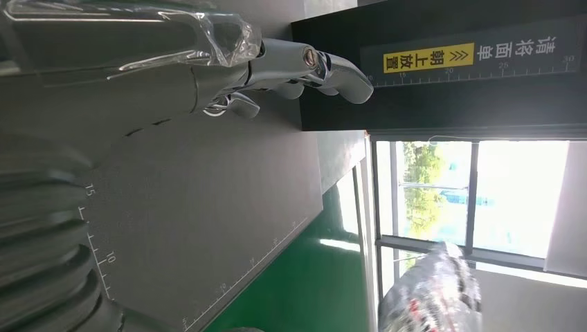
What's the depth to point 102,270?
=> 18.7 centimetres
